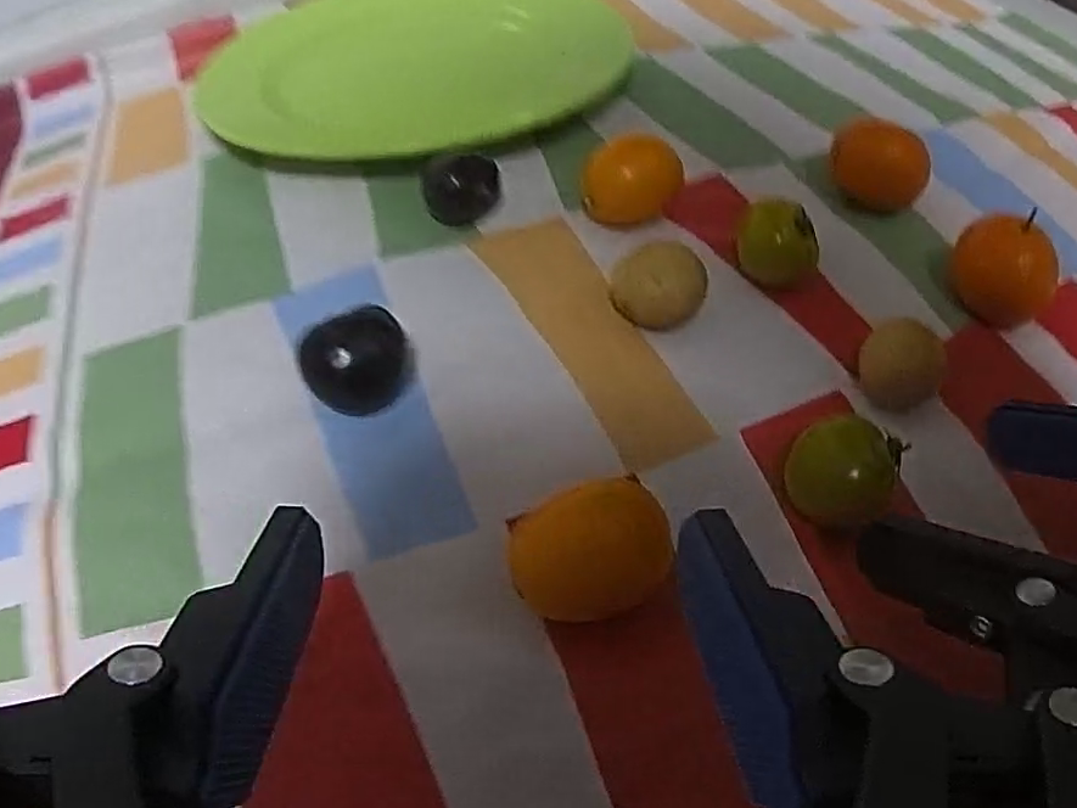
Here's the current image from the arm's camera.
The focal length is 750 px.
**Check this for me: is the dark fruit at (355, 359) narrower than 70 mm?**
Yes

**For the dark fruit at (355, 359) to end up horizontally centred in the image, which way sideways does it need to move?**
right

